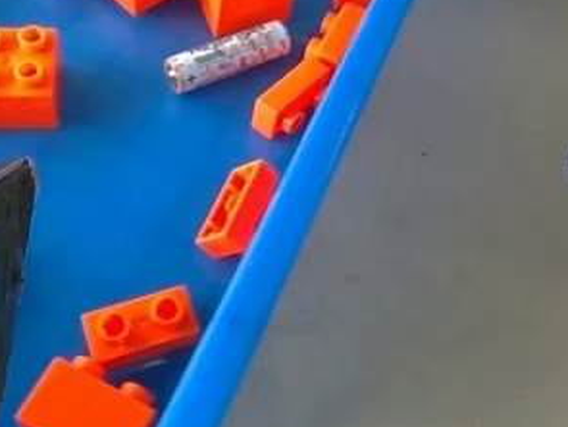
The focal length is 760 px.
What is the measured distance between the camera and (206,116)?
0.259 meters

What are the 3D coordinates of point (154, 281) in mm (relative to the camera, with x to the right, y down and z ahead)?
(-38, 20, 224)

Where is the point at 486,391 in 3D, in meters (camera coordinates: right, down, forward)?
(0.058, 0.051, 0.229)

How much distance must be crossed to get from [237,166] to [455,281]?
0.078m

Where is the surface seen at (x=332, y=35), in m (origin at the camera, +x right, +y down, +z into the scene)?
(0.017, -0.064, 0.268)

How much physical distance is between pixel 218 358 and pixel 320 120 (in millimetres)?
69

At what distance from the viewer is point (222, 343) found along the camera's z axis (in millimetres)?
167

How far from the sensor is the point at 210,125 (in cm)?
25.7

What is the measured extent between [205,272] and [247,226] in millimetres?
19

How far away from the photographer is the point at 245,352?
0.549 feet

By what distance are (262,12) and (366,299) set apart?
0.112 metres

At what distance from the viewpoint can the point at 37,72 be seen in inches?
9.21

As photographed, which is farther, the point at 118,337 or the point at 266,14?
the point at 266,14

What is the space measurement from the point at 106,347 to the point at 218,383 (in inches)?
2.14

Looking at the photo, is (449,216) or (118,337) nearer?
(118,337)

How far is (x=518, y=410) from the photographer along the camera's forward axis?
0.228 m

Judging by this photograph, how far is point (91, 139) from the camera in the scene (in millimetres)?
247

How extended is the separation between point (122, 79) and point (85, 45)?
0.021 meters

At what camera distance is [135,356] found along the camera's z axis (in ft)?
0.690

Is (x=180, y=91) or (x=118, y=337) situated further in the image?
(x=180, y=91)

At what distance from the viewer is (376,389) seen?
224 millimetres
